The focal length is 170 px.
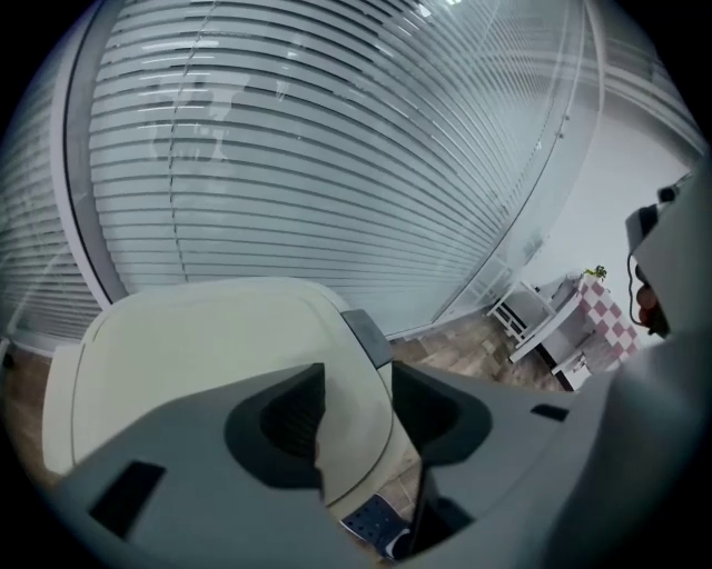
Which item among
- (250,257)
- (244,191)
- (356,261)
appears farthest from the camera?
(356,261)

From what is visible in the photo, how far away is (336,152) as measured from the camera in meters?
0.193

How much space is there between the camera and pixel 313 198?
0.225 meters

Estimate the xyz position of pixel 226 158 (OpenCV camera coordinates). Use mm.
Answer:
(-158, -154, 143)

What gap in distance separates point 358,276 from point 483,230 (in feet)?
1.478

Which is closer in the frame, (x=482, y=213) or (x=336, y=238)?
(x=336, y=238)

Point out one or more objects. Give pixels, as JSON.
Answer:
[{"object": "lid", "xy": [211, 345]}]

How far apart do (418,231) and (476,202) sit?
8.20 inches

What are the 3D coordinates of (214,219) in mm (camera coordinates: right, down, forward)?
(-196, -91, 181)

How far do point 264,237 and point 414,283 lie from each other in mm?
409

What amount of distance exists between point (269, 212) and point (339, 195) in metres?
0.106

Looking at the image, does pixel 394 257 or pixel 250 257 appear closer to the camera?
pixel 250 257

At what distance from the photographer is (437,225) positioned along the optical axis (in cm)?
36.4

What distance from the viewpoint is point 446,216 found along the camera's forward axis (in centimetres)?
35.6

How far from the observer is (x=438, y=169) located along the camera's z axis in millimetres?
265

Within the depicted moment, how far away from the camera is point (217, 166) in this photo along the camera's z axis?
0.472ft

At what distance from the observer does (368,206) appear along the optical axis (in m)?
0.265

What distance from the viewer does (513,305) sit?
39.91 inches
